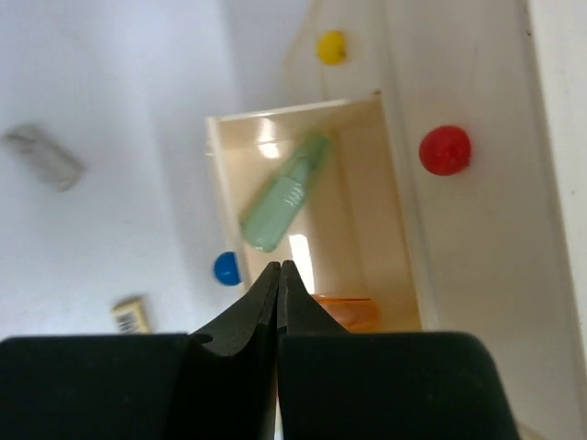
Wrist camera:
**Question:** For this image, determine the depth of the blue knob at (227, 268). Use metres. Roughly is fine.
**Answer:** About 0.19 metres

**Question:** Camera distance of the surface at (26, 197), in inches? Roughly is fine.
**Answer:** About 11 inches

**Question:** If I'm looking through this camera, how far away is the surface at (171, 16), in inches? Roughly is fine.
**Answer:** About 12 inches

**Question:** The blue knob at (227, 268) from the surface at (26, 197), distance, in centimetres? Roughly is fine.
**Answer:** About 19 centimetres

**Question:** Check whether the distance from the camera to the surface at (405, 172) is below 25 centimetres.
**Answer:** Yes

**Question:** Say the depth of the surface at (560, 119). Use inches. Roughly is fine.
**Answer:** About 4 inches

